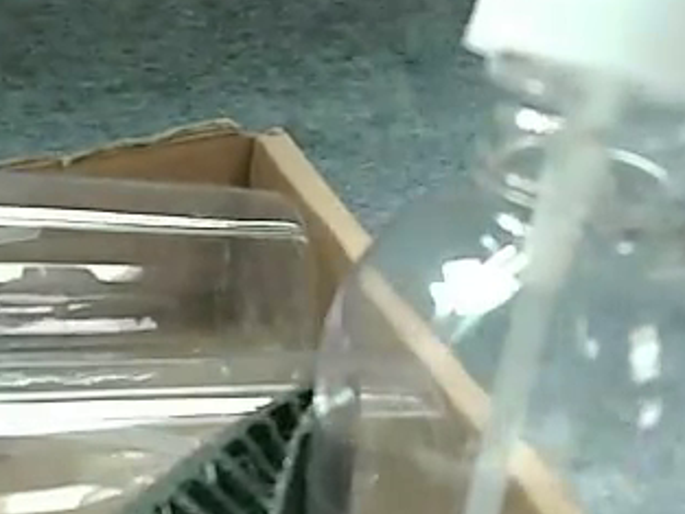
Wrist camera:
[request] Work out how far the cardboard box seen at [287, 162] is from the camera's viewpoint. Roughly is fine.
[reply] It's 7 inches away.
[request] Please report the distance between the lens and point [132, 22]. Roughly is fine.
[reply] Somewhere near 12 inches.
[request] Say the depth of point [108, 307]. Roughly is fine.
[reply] 6 inches from the camera.
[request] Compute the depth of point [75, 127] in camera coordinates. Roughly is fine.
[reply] It's roughly 10 inches from the lens.
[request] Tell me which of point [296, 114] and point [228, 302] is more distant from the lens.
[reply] That's point [296, 114].
